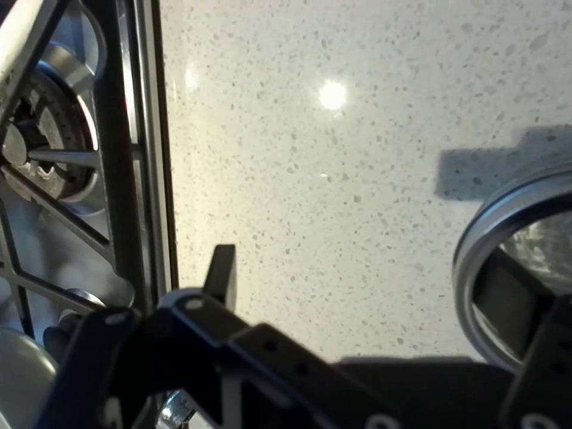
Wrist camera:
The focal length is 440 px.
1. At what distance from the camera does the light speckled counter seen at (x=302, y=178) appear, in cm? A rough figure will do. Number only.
26
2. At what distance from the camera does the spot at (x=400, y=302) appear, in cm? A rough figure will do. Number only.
26
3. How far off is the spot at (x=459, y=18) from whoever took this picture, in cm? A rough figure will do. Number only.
20
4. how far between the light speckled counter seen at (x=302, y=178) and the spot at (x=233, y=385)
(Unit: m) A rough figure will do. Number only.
0.18
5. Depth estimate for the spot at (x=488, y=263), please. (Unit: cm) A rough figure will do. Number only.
15
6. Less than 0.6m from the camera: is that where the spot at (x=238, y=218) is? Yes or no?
yes
